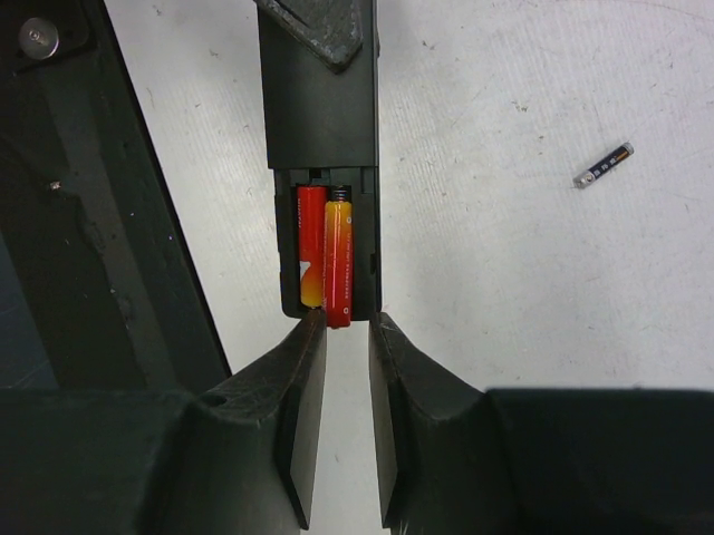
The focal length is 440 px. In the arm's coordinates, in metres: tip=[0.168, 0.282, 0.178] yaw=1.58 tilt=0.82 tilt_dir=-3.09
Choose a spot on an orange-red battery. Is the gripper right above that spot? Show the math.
Orange-red battery: at (338, 208)
Spot straight below the gripper: (346, 320)
Error right in the picture ≈ -0.003 m
Error up in the picture ≈ 0.038 m
Picture right, in the arm's axes = (cos(yaw), sin(yaw)) = (cos(1.58), sin(1.58)) = (-0.009, 1.000)
Picture up, in the arm's axes = (-sin(yaw), cos(yaw)) = (-1.000, -0.009)
Move = error right × picture right + error up × picture up = -0.003 × (-0.009, 1.000) + 0.038 × (-1.000, -0.009) = (-0.038, -0.003) m
Target = tip + move = (0.168, 0.282) + (-0.038, -0.003) = (0.130, 0.279) m
Length of the move = √((-0.038)² + (-0.003)²) = 0.038 m
Lined up (within 0.02 m)? 0.038 ≥ 0.02, so no
